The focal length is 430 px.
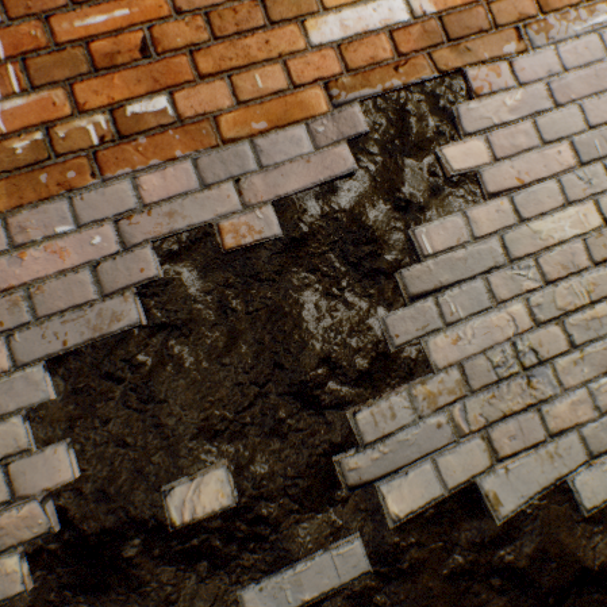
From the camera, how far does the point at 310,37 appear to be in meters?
1.11

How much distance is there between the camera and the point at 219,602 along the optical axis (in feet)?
3.61

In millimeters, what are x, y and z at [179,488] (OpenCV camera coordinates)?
(-284, 420, 1077)

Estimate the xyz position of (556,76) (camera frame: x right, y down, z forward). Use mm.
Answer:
(744, -668, 1162)

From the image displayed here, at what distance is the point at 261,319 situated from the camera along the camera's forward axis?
43.7 inches

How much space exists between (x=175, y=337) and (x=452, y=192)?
82cm

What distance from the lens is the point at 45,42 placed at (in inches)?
42.1

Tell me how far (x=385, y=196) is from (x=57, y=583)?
3.90 feet

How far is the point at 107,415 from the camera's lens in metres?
1.09

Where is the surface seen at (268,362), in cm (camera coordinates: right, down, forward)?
(-9, 14, 111)

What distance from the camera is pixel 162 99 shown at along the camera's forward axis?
1095 mm

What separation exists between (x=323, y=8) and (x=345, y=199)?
1.78ft

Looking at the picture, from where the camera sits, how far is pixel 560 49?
1162mm

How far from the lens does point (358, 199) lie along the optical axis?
1.12 m

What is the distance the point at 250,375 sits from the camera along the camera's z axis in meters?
1.11

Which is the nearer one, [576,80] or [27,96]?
[27,96]

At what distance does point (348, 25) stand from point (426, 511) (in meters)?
1.30

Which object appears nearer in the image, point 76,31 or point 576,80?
point 76,31

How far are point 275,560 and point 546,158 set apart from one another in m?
1.26

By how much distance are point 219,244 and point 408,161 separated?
21.8 inches
